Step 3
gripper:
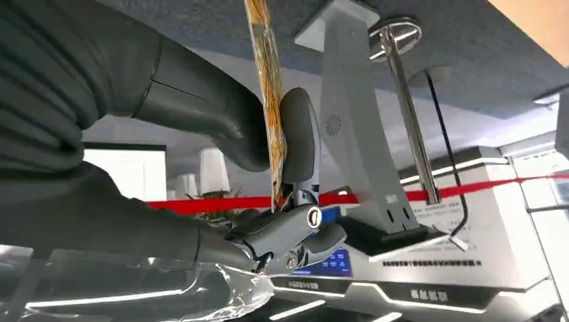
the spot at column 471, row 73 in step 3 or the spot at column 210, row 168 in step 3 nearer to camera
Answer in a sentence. Out of the spot at column 471, row 73 in step 3 and the spot at column 210, row 168 in step 3, closest to the camera is the spot at column 471, row 73 in step 3.
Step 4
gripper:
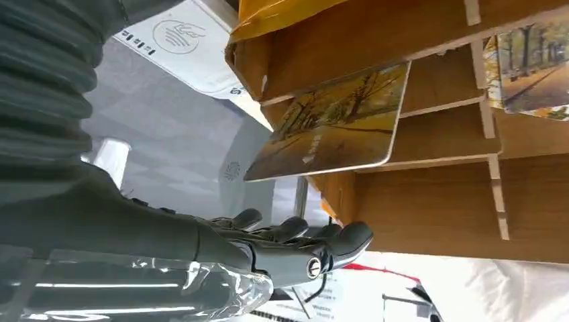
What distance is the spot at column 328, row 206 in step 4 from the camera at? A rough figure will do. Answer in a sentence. The estimated depth of the spot at column 328, row 206 in step 4 from the camera is 0.2 m.
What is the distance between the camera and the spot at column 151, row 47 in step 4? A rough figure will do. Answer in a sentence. From where the picture was taken, the spot at column 151, row 47 in step 4 is about 0.2 m away.
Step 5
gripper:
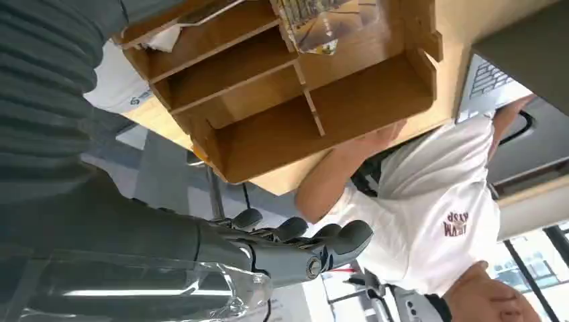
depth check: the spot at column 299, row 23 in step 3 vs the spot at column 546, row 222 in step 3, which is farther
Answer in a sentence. Out of the spot at column 299, row 23 in step 3 and the spot at column 546, row 222 in step 3, the one further from the camera is the spot at column 546, row 222 in step 3.
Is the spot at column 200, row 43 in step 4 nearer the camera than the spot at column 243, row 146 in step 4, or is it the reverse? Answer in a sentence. Out of the spot at column 200, row 43 in step 4 and the spot at column 243, row 146 in step 4, closest to the camera is the spot at column 200, row 43 in step 4.
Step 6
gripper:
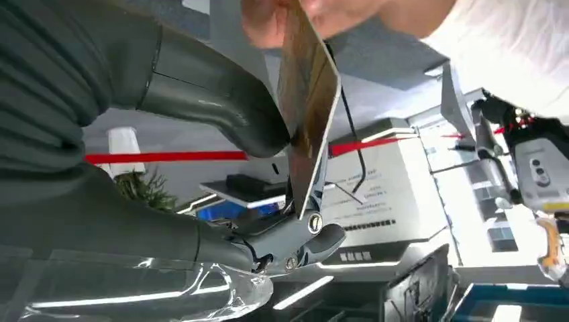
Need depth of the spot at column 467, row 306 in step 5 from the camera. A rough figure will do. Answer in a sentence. In camera coordinates, the spot at column 467, row 306 in step 5 has a depth of 0.7 m.
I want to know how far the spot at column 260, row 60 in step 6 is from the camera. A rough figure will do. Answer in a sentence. The camera sees the spot at column 260, row 60 in step 6 at a depth of 1.3 m.
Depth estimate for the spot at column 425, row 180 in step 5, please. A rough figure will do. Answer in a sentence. Relative to the camera, the spot at column 425, row 180 in step 5 sits at a depth of 0.8 m.
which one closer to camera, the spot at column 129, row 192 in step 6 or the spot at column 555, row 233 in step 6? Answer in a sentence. Out of the spot at column 129, row 192 in step 6 and the spot at column 555, row 233 in step 6, closest to the camera is the spot at column 555, row 233 in step 6.
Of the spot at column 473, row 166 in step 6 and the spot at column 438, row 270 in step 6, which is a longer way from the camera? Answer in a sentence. Comparing the spot at column 473, row 166 in step 6 with the spot at column 438, row 270 in step 6, the object at greater depth is the spot at column 473, row 166 in step 6.
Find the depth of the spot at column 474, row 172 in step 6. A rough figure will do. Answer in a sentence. From the lens, the spot at column 474, row 172 in step 6 is about 5.2 m away.
